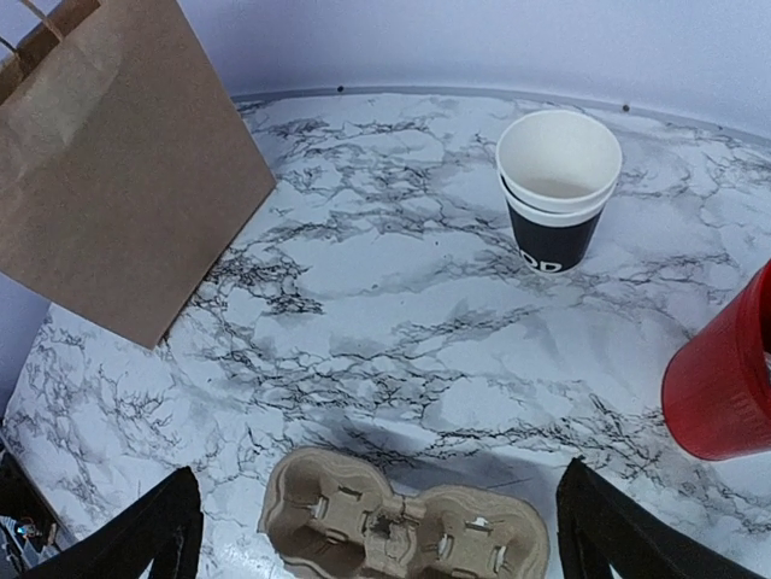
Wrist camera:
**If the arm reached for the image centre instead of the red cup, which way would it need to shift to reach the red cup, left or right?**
Right.

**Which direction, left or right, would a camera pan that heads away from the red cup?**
Left.

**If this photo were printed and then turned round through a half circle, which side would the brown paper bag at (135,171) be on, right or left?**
Right.

